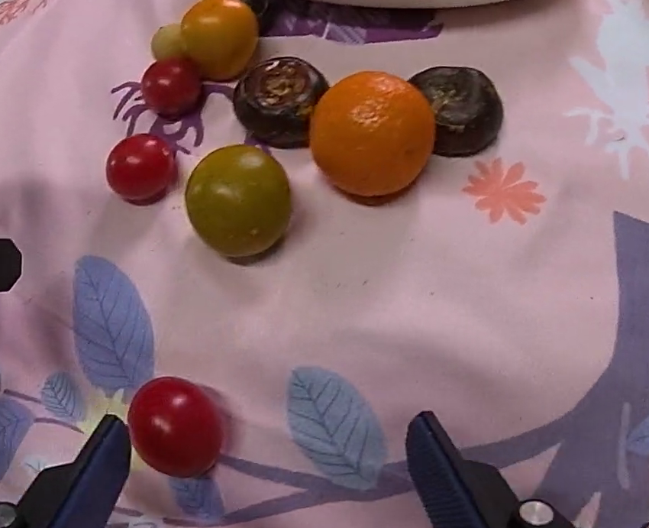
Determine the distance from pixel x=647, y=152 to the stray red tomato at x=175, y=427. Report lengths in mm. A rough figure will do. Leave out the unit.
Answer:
228
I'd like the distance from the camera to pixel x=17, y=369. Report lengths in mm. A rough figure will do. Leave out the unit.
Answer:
165
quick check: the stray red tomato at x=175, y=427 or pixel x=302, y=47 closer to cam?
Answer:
stray red tomato at x=175, y=427
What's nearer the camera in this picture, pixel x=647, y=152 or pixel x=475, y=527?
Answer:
pixel x=475, y=527
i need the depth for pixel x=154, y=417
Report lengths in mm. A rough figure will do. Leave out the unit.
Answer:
128
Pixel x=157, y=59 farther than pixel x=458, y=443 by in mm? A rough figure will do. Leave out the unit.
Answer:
85
